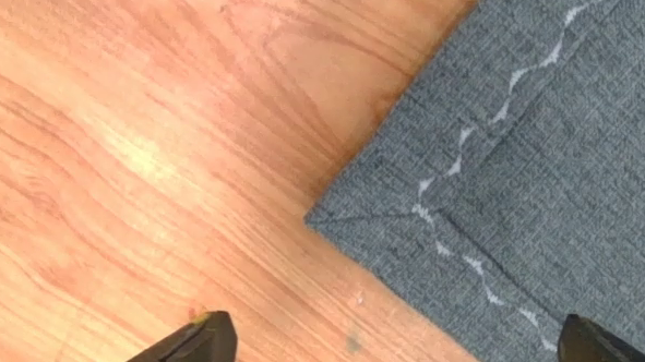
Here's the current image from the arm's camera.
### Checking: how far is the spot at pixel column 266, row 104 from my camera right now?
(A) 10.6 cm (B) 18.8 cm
(B) 18.8 cm

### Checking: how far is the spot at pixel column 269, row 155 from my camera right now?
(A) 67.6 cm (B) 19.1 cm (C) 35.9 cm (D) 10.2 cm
(B) 19.1 cm

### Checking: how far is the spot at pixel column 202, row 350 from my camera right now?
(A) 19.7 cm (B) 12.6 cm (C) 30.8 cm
(B) 12.6 cm

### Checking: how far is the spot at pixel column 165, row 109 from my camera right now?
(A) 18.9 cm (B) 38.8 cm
(A) 18.9 cm

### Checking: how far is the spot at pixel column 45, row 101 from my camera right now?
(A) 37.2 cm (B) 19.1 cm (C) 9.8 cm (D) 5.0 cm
(B) 19.1 cm

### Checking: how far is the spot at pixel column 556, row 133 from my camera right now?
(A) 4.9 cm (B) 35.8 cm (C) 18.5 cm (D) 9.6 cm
(C) 18.5 cm

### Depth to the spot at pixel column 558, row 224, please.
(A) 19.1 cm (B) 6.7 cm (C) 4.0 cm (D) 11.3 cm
(A) 19.1 cm

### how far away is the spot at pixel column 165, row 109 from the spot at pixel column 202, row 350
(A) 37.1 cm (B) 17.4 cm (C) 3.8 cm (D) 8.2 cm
(D) 8.2 cm

